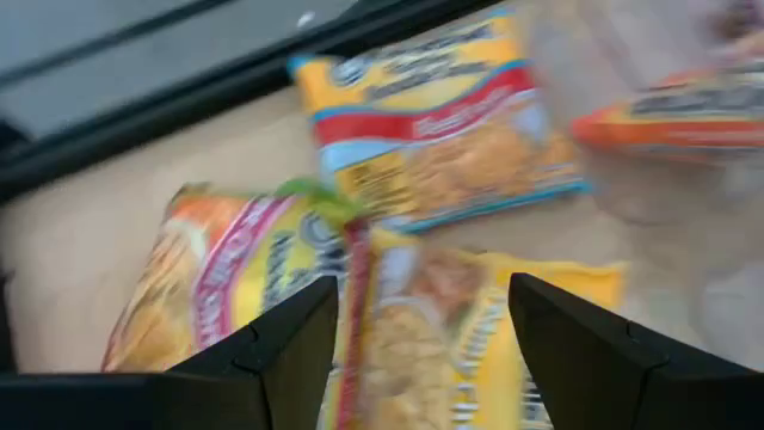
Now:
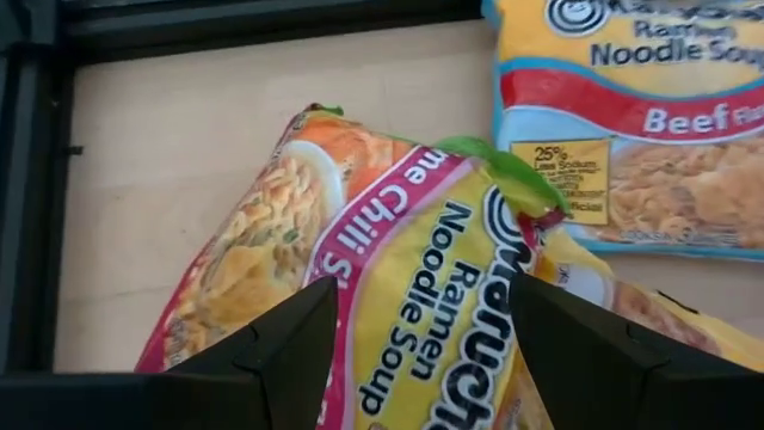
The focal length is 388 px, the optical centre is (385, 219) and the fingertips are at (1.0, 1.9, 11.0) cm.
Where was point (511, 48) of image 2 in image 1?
[313, 105]
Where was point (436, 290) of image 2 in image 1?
[278, 296]
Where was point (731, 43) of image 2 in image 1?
[451, 64]
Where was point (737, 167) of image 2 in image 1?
[483, 145]
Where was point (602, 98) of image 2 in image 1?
[383, 123]
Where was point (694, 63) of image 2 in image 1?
[432, 84]
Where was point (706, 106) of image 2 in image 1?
[450, 110]
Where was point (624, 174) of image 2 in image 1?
[417, 171]
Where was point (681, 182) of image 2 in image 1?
[451, 165]
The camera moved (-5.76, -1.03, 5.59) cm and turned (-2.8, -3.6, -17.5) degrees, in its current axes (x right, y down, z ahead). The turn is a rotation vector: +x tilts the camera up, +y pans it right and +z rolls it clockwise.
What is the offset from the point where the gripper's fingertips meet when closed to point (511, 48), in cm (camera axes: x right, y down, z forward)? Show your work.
Match in image 1: (313, 105)
Lens distortion: small
Without the rotation = (313, 105) rotated by (2.8, 3.6, 17.5) degrees = (377, 72)
Disparity in x = 377 - 511 = -134 px
Pixels from centre = 377 - 385 = -8 px
Depth = (focal length * move right - pixels from centre * move ahead) / disparity = (388 * (-5.76) - (-8) * 5.59) / (-134) = (-2234.88 - (-44.72)) / (-134) = -2190.16 / (-134) = 16.3 cm
Right of the camera = (x - centre x) * depth / focal length = (511 - 385) * 16.3 / 388 = 5.3 cm
Down from the camera = (y - centre y) * depth / focal length = (48 - 219) * 16.3 / 388 = -7.2 cm
From the fingertips = (right, down, depth) - fingertips = (5.3, -7.2, 16.3) - (1.0, 1.9, 11.0) = (4.3, -9.1, 5.3) cm
Would the fingertips close on that exact spot? no
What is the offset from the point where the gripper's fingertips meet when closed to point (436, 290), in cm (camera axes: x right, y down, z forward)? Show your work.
Match in image 1: (278, 296)
Lens distortion: small
Without the rotation = (278, 296) rotated by (2.8, 3.6, 17.5) degrees = (289, 244)
Disparity in x = 289 - 436 = -147 px
Pixels from centre = 289 - 385 = -96 px
Depth = (focal length * move right - pixels from centre * move ahead) / disparity = (388 * (-5.76) - (-96) * 5.59) / (-147) = (-2234.88 - (-536.64)) / (-147) = -1698.24 / (-147) = 11.6 cm
Right of the camera = (x - centre x) * depth / focal length = (436 - 385) * 11.6 / 388 = 1.5 cm
Down from the camera = (y - centre y) * depth / focal length = (290 - 219) * 11.6 / 388 = 2.1 cm
From the fingertips = (right, down, depth) - fingertips = (1.5, 2.1, 11.6) - (1.0, 1.9, 11.0) = (0.5, 0.2, 0.6) cm
Would the fingertips close on that exact spot? yes
